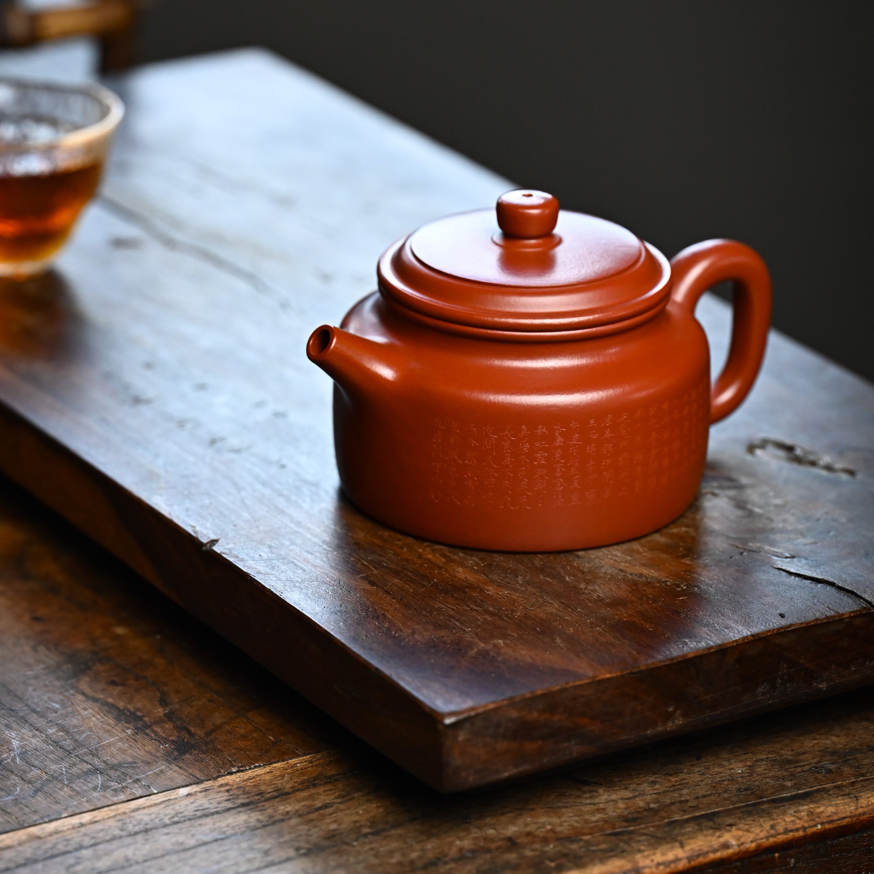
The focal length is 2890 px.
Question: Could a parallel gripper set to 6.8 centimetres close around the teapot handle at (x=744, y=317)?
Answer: yes

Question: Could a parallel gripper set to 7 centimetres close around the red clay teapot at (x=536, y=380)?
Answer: no

